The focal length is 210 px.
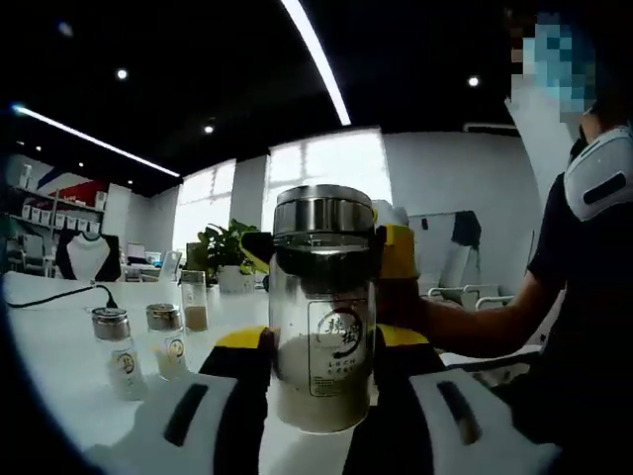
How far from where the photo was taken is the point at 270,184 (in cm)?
287.8

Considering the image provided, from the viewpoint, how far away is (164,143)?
2.68 m

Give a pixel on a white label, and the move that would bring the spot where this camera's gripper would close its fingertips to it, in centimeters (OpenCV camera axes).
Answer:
(341,334), offset (1.1, -0.8, -4.3)

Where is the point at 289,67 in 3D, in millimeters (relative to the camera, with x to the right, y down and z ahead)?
(-368, -1854, 1716)

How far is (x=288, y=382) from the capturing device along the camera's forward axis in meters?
0.08

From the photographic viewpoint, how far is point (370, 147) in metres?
2.51

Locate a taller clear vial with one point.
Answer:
(195, 302)

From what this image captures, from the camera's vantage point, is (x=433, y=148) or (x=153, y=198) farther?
(x=153, y=198)

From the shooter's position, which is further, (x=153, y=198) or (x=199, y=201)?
(x=153, y=198)

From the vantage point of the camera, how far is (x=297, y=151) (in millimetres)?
2821

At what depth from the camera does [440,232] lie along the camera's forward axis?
2001 millimetres

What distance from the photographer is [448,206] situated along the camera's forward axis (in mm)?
2103

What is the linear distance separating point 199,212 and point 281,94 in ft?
8.18

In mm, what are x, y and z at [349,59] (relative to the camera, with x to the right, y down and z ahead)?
(275, -1803, 1547)

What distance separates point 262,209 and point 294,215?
2873 millimetres

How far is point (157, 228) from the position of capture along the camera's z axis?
3.61m

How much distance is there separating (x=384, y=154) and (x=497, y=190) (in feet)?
5.17

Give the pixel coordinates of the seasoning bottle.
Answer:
(323, 316)

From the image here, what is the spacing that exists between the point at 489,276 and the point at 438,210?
102.7 centimetres
